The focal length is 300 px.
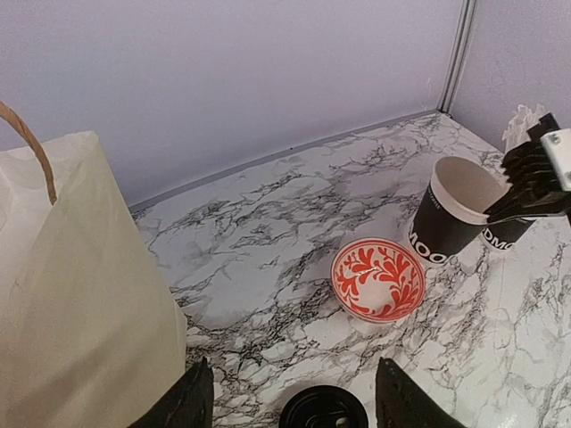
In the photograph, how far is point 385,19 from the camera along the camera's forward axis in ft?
1.735

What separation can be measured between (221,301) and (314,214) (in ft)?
0.669

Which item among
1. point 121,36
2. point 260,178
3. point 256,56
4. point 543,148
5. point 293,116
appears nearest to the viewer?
point 543,148

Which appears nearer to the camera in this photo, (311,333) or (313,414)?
(313,414)

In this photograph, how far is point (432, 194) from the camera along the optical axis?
0.280 meters

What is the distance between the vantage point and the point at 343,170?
1.855ft

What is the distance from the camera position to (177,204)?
0.499 meters

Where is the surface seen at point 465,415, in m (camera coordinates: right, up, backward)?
(0.205, -0.229, -0.262)

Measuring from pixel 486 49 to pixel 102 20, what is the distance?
35.14 inches

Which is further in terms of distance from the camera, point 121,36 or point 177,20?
point 177,20

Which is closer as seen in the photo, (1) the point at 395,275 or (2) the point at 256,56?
(1) the point at 395,275

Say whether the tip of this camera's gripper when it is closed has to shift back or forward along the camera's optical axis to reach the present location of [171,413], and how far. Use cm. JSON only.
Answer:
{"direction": "back", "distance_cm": 3.2}

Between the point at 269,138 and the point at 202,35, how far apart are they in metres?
0.252

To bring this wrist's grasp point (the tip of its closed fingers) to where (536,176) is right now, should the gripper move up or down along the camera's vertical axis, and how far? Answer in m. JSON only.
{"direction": "up", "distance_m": 0.077}

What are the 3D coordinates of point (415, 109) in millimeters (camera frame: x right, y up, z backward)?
(354, 316, -772)

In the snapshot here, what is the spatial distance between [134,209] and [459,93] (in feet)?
3.033

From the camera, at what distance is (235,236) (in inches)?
17.75

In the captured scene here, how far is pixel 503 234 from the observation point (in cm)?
38.9

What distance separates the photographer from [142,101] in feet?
1.345

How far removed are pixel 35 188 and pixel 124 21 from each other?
292 mm

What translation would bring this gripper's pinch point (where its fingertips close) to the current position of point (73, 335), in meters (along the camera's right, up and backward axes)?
(-0.110, -0.005, -0.023)

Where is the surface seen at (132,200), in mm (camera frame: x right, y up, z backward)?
(-294, 37, -506)

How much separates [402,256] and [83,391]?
0.356 meters

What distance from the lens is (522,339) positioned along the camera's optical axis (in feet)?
1.045

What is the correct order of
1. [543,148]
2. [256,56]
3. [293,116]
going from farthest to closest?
[293,116] → [256,56] → [543,148]

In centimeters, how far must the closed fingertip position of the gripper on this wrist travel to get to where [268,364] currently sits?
25.6

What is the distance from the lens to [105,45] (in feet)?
1.064
